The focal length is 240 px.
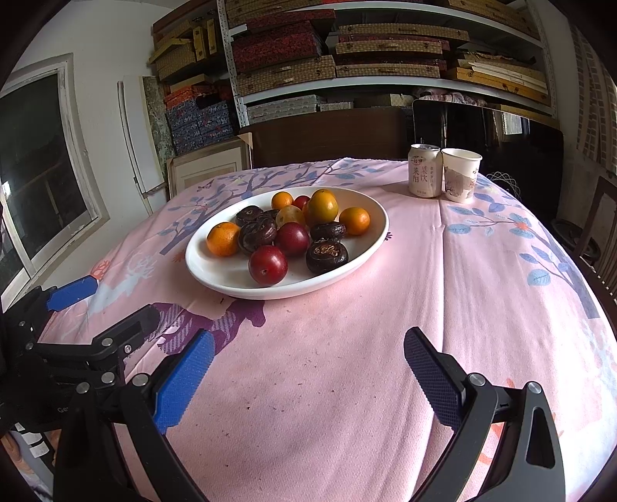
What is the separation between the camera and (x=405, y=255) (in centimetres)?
25.8

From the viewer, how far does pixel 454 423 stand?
0.056 metres

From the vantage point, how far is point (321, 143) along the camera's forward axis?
43.85 inches

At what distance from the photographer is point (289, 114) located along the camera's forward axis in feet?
3.640

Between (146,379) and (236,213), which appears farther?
(236,213)

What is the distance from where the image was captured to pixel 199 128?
125.0cm

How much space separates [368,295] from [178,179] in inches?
60.59

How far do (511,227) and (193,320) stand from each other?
0.431 metres

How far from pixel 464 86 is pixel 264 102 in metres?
1.098

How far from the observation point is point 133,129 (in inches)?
39.21

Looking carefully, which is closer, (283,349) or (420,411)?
(420,411)

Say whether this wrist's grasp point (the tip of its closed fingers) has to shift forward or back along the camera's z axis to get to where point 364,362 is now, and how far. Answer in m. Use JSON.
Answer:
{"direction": "forward", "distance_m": 0.036}

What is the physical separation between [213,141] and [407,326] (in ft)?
5.130

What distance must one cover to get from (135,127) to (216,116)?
1.793 ft

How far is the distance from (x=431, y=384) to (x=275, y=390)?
0.118m

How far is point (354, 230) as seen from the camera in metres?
0.279

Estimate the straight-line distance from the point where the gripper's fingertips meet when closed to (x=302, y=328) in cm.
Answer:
7.7

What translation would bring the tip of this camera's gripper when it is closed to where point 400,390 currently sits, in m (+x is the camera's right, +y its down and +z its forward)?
(0.061, 0.051, 0.010)

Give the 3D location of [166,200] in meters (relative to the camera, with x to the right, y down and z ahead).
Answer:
(-1.010, -0.444, 1.411)

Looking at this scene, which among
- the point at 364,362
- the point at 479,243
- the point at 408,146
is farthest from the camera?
the point at 408,146

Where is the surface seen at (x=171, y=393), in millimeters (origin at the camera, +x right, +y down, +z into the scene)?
(-50, 46, 65)

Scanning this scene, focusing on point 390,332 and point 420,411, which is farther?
point 390,332

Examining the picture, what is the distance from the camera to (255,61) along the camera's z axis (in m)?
0.856

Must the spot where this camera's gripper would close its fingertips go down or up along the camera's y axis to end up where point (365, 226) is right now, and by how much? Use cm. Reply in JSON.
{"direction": "up", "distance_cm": 8.1}

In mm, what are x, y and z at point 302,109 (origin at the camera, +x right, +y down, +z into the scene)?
(-43, -825, 1081)

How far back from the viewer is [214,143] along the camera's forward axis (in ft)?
4.062

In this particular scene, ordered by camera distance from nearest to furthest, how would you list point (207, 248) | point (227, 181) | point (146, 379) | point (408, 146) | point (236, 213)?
point (146, 379)
point (207, 248)
point (236, 213)
point (227, 181)
point (408, 146)
